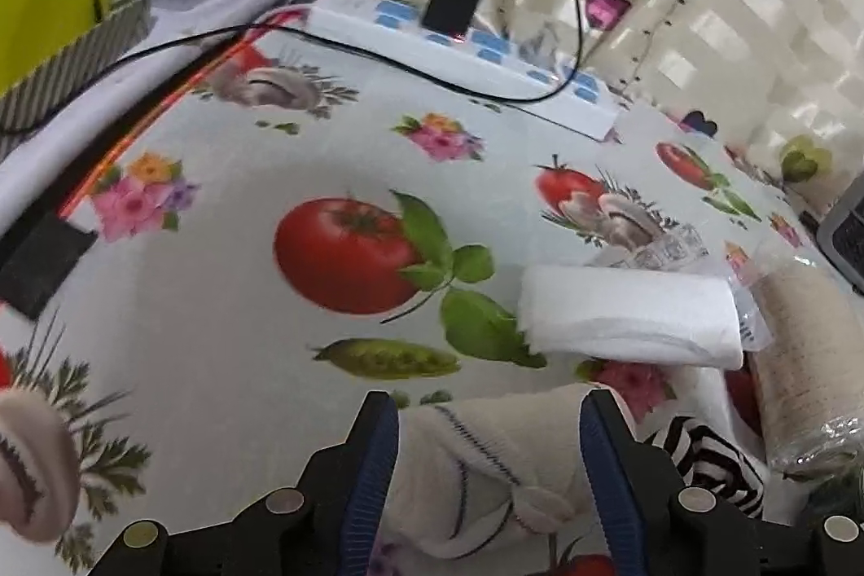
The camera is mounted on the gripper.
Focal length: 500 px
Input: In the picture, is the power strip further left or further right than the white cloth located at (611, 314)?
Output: Left
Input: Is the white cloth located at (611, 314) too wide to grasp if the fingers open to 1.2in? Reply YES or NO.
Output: YES
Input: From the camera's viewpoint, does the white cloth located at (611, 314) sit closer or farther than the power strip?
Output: Closer
